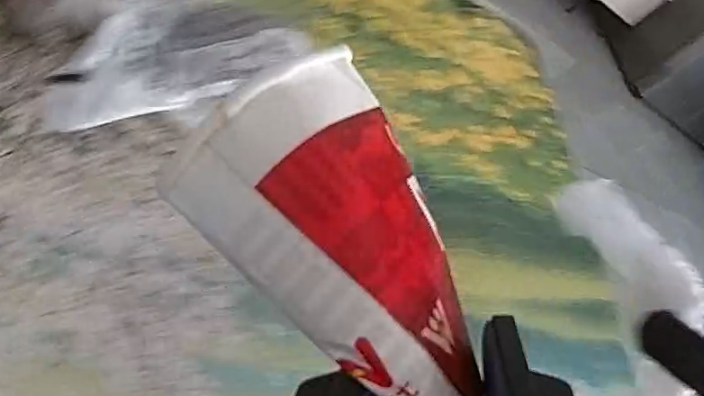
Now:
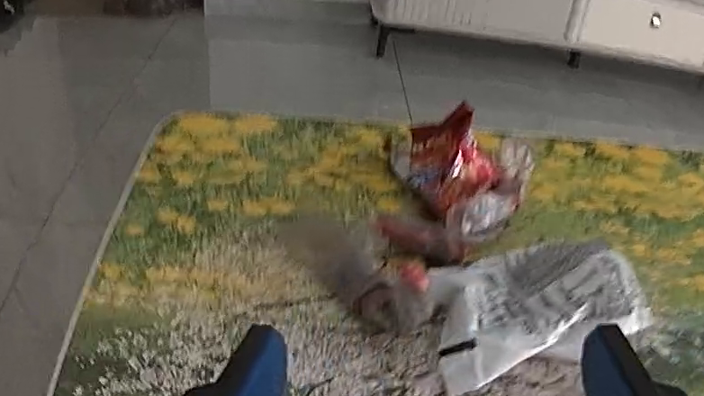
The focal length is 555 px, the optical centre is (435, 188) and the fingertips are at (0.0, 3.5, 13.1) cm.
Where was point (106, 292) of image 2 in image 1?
out of view
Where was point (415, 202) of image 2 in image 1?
out of view
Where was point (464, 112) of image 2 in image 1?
out of view
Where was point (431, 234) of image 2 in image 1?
out of view
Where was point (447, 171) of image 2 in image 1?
out of view
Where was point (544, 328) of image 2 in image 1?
[172, 88]
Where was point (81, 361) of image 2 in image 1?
out of view
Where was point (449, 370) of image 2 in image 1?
[51, 97]
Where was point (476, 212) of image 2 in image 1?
out of view
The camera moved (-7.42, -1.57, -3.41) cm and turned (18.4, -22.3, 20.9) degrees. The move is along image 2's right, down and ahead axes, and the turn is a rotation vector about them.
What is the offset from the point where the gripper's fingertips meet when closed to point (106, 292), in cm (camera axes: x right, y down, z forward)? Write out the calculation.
Same point in image 1: out of view, so can't triangulate
Depth ≈ 26.3 cm
Right of the camera ≈ -18.1 cm
Down from the camera ≈ 5.7 cm
Offset = (right, down, depth) - fingertips = (-18.1, 5.7, 26.3) - (0.0, 3.5, 13.1) = (-18.1, 2.2, 13.2) cm
Would closing now pinch that exact spot? no
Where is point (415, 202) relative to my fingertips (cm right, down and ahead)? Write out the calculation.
Same point in image 1: out of view, so can't triangulate
Depth ≈ 38.5 cm
Right of the camera = (x - centre x) · depth / focal length = (415 - 435) · 38.5 / 555 = -1.4 cm
Down from the camera = (y - centre y) · depth / focal length = (202 - 188) · 38.5 / 555 = 1.0 cm
Offset = (right, down, depth) - fingertips = (-1.4, 1.0, 38.5) - (0.0, 3.5, 13.1) = (-1.4, -2.5, 25.4) cm
Would closing now pinch that exact spot? no
